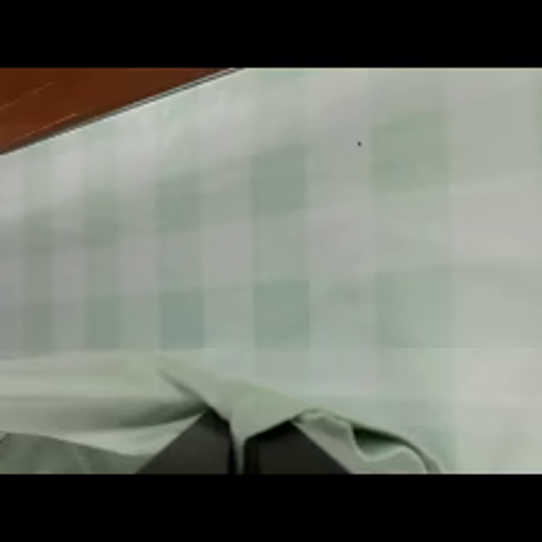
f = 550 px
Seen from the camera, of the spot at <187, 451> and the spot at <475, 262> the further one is the spot at <475, 262>.
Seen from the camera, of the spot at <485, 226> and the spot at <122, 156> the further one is the spot at <122, 156>.
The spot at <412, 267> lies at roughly 11.8 inches from the camera.
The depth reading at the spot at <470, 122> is 11.4 inches.
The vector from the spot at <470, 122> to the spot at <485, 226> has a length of 2.2 inches.
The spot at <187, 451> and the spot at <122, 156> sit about 13.2 inches from each other.
